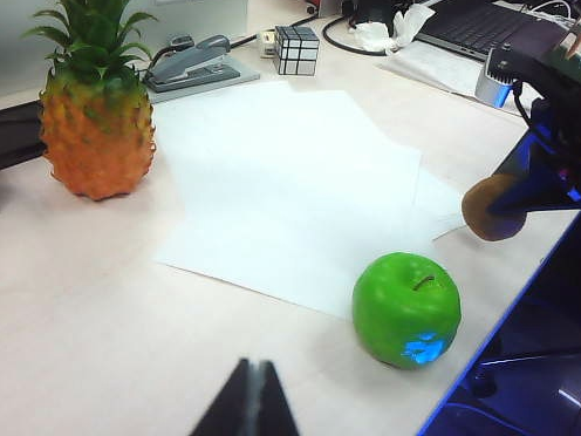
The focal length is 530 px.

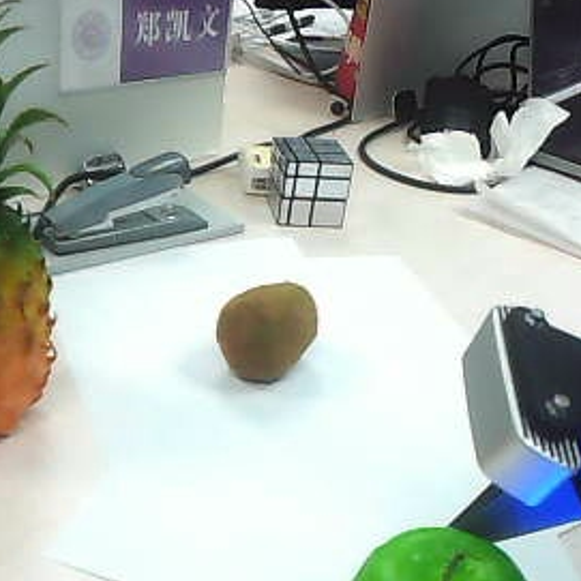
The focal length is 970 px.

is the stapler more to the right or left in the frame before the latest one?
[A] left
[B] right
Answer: A
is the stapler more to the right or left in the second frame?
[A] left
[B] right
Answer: A
